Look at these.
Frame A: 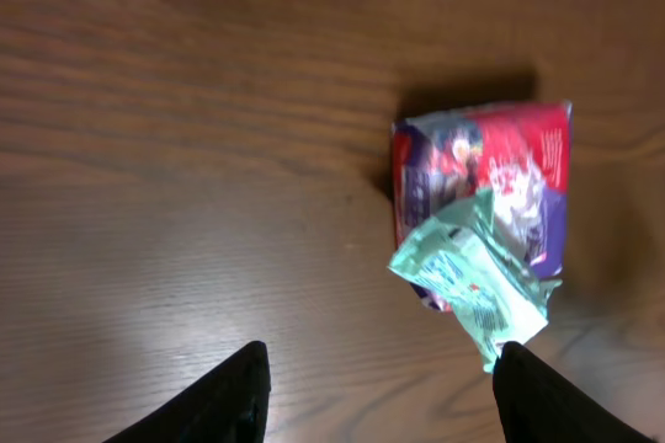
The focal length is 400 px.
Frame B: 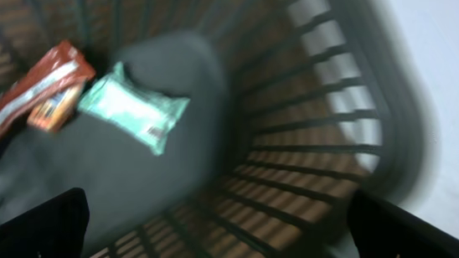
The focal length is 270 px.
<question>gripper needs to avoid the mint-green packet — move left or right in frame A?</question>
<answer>left</answer>
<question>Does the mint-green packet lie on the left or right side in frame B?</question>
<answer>left</answer>
